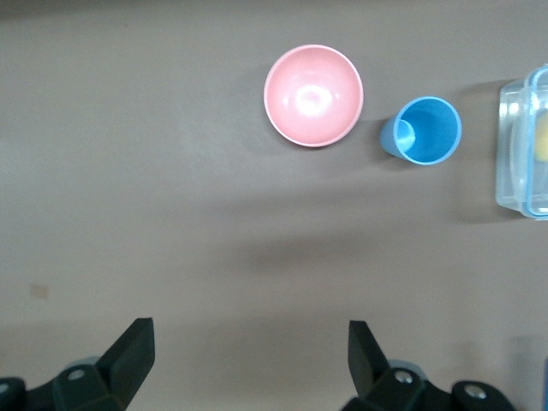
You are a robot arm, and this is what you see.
Input: how wide the pink bowl is?
Output: 13.6 cm
Input: Depth to the pink bowl, please.
Output: 48.7 cm
